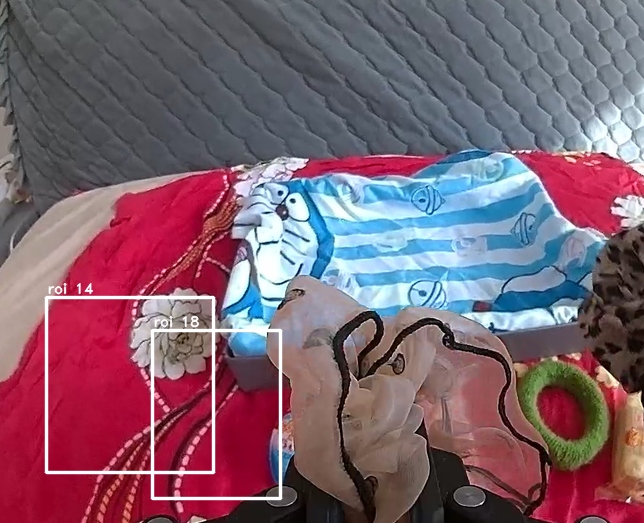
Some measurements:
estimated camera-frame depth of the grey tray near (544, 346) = 266mm
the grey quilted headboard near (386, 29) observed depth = 561mm
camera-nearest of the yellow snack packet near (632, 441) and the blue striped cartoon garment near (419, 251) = the yellow snack packet
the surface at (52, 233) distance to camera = 535mm
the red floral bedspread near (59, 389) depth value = 281mm
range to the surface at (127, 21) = 528mm
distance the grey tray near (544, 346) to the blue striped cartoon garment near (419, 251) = 158mm
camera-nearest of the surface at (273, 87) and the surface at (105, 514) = the surface at (105, 514)
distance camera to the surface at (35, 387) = 284mm
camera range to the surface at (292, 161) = 574mm
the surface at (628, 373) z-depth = 96mm
